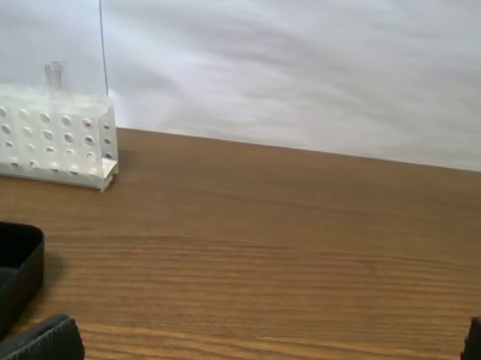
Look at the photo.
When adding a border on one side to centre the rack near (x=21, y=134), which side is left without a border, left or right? right
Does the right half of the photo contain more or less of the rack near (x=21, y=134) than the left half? less
